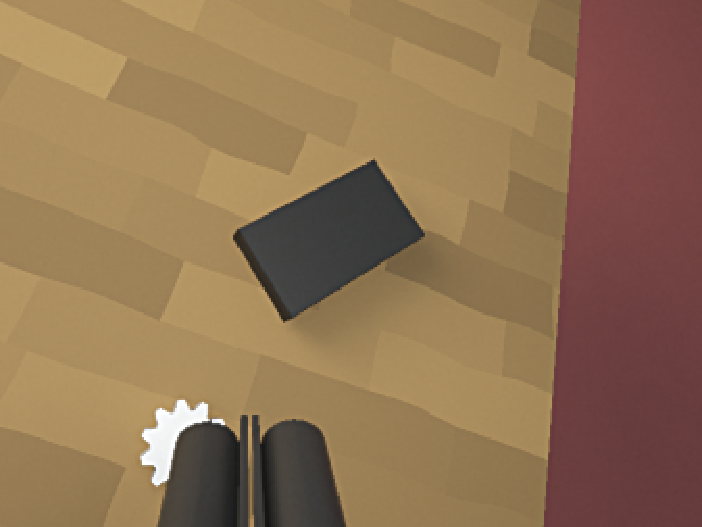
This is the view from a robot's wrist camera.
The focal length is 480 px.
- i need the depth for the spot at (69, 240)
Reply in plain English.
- The z-distance from the camera to the spot at (69, 240) is 292 millimeters.
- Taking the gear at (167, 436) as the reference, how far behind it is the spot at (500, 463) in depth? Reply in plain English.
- The depth offset of the spot at (500, 463) relative to the gear at (167, 436) is 116 millimeters.
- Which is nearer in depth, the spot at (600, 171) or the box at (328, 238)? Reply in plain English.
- Measured from the camera, the closer of the spot at (600, 171) and the box at (328, 238) is the box at (328, 238).
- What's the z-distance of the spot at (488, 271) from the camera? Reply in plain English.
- The distance from the camera to the spot at (488, 271) comes out to 434 millimeters.
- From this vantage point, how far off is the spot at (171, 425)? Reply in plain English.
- Measured from the camera, the spot at (171, 425) is 275 millimeters away.
